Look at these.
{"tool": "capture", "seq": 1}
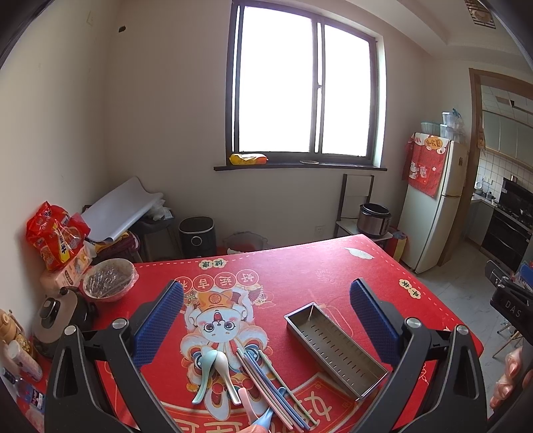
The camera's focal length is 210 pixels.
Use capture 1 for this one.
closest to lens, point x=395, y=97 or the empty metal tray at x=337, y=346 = The empty metal tray at x=337, y=346.
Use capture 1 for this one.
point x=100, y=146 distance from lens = 0.95 m.
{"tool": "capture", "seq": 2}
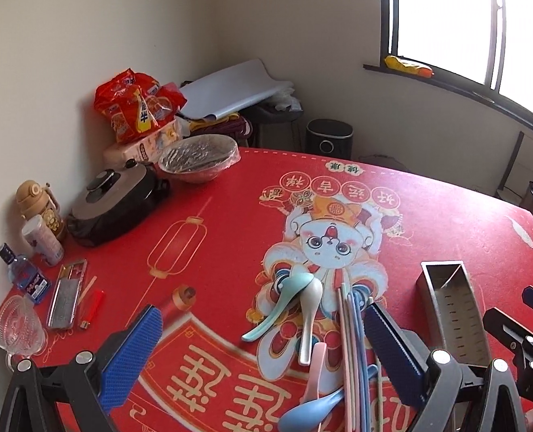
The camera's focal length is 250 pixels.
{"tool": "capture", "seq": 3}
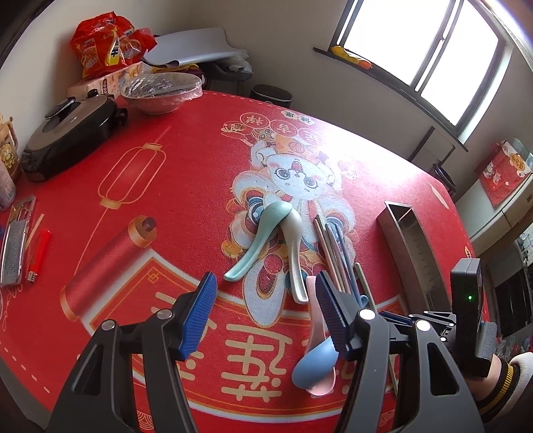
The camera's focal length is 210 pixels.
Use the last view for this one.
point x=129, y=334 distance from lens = 0.07 m.
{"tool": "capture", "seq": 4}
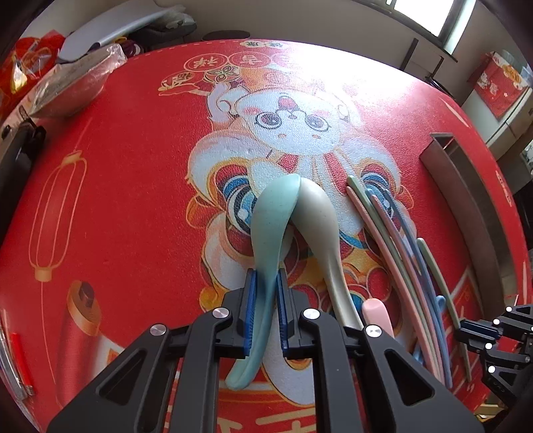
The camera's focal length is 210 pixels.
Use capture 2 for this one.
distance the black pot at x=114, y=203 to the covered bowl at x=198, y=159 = 0.22 m.
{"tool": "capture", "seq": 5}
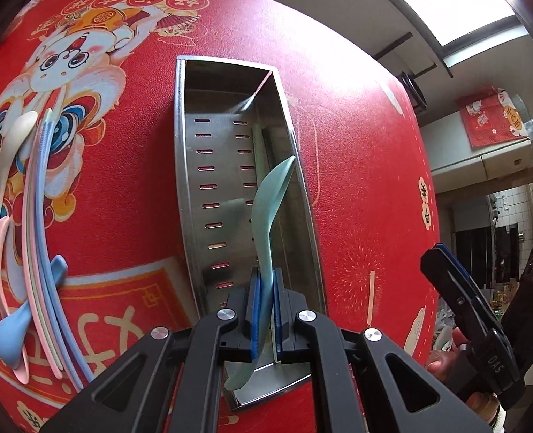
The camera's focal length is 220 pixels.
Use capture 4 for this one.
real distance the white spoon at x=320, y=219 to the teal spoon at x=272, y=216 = 0.03 m.
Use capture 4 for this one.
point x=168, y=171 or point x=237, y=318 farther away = Point x=168, y=171.
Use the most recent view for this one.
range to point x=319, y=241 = 0.21 m.
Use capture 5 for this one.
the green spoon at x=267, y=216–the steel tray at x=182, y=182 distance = 0.06 m.
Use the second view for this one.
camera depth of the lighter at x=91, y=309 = 0.34 m.
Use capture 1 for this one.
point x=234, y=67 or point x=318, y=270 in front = Point x=318, y=270.
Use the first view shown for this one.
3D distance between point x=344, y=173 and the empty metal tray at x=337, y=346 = 1.46 m.
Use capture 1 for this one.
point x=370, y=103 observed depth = 1.53 m.
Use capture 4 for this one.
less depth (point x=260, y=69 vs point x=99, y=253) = Point x=99, y=253.
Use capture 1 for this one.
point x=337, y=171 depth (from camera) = 1.57 m.
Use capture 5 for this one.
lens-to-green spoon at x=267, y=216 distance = 0.12 m.
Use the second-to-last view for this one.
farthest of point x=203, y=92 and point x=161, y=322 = Point x=203, y=92.
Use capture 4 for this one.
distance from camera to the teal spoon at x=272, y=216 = 0.12 m.
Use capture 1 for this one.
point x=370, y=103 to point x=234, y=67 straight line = 1.29 m.
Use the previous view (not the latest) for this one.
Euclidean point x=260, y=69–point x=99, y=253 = 0.31 m.
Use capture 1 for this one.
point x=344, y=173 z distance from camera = 1.59 m.
